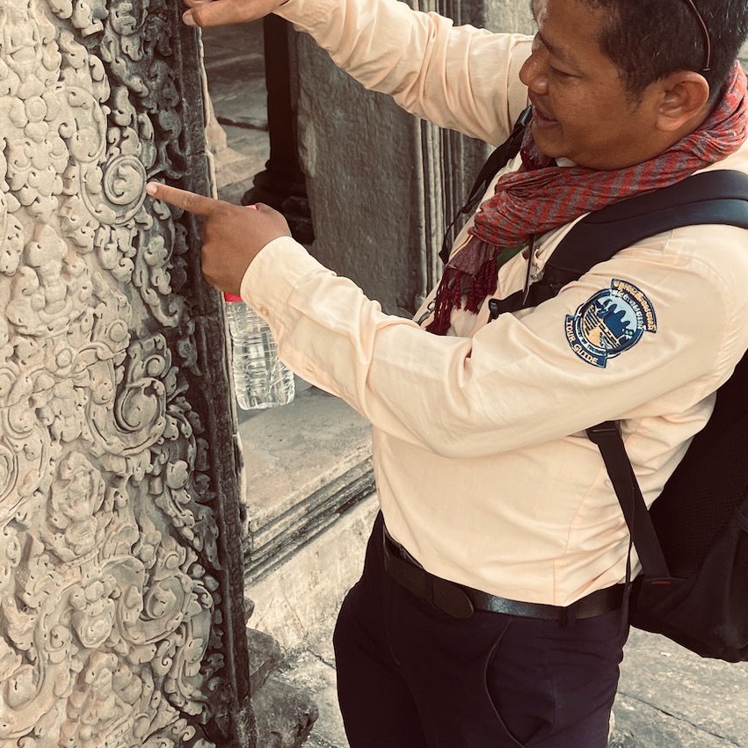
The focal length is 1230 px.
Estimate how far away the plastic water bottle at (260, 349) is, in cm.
333.4
